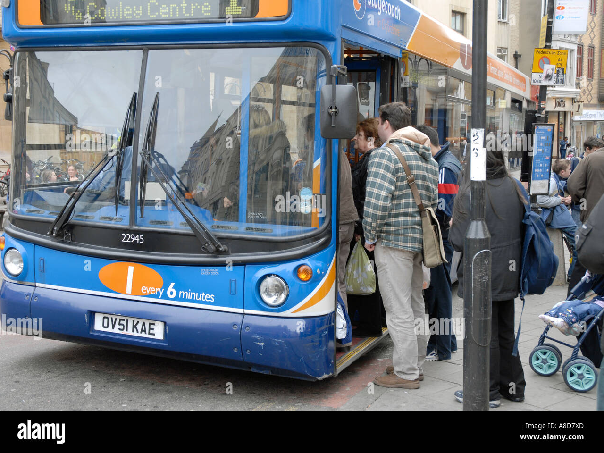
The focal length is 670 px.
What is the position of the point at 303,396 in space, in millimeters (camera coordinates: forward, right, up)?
(4797, 12, -1220)

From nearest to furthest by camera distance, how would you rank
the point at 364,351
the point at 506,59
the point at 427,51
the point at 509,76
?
the point at 364,351 → the point at 427,51 → the point at 509,76 → the point at 506,59

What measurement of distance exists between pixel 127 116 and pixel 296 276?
5.29 ft

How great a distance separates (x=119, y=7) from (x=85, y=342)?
241 centimetres

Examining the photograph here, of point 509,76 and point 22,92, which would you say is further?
point 509,76

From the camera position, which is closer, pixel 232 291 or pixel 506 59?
pixel 232 291

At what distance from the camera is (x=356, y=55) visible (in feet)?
20.1

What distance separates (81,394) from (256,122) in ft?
7.53

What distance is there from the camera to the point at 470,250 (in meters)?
3.94

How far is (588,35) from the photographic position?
4698 centimetres

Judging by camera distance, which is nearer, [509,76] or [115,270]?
[115,270]

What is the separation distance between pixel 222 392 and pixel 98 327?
1.00 meters

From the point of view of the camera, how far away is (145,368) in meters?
5.37

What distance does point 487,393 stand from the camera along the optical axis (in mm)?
4057

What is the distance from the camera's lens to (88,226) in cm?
474

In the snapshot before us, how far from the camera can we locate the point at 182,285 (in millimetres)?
4518

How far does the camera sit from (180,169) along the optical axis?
4.51m

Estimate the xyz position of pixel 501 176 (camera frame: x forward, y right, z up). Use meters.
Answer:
(4.53, 1.36, 0.34)

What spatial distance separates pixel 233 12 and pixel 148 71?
28.3 inches

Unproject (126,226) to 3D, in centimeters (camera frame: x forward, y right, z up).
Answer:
(462, -121, 0)

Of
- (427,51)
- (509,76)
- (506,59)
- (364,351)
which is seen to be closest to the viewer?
(364,351)

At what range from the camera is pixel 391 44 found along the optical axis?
5537 millimetres

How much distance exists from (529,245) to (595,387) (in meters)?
1.44
